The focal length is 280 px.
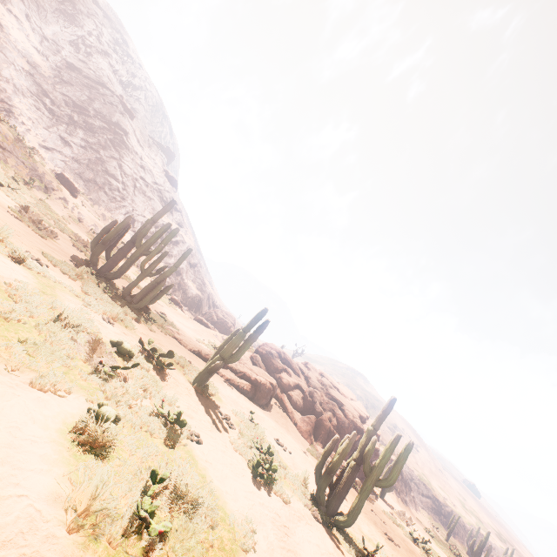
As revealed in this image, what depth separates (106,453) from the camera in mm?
3500

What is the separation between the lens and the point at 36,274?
6.95m

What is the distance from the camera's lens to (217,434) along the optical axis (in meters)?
7.07

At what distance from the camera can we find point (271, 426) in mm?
13172

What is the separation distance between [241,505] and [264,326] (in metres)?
5.69

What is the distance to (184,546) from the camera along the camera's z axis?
312cm

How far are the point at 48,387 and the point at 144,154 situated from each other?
200ft

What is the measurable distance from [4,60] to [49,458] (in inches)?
2006

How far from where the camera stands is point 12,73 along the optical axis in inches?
1319

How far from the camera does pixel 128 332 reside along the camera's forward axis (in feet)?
28.3

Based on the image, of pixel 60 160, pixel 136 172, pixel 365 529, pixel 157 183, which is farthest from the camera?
pixel 157 183

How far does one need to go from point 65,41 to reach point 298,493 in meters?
78.3

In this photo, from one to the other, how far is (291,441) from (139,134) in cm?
6365

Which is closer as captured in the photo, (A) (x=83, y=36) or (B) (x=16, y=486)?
(B) (x=16, y=486)

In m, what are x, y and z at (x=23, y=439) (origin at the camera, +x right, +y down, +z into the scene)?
(-2.59, 1.64, 2.84)

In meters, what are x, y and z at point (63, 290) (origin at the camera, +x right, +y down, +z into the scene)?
(-5.76, 0.31, 7.45)

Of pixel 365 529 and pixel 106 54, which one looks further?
pixel 106 54

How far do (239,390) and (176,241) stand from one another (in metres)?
37.9

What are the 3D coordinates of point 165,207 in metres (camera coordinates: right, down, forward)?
(-6.37, -4.01, 15.74)

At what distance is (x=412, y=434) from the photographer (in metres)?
72.4

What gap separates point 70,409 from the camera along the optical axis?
3.75 m

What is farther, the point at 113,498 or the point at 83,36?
the point at 83,36

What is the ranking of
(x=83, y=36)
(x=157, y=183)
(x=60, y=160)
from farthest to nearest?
(x=83, y=36)
(x=157, y=183)
(x=60, y=160)
